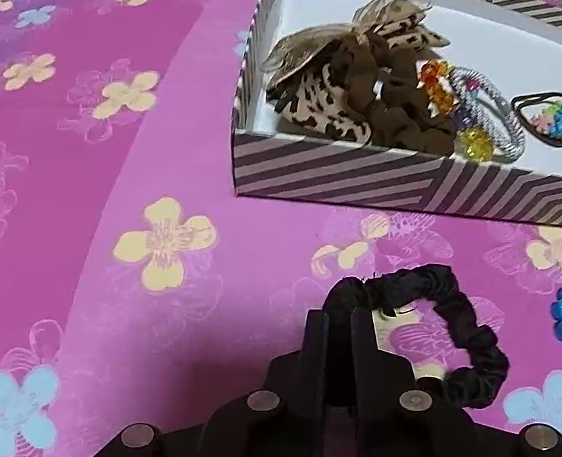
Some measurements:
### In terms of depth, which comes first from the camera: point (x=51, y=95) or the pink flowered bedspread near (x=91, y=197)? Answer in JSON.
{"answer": "pink flowered bedspread near (x=91, y=197)"}

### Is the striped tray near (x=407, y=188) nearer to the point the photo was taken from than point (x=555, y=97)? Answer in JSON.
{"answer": true}

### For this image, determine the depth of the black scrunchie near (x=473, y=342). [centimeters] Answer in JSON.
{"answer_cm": 13.5}

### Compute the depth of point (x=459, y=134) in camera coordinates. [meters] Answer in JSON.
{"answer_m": 0.182}

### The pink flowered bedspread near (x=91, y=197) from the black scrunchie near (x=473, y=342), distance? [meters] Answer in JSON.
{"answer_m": 0.168}

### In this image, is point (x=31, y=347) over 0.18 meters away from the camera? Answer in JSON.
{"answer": false}

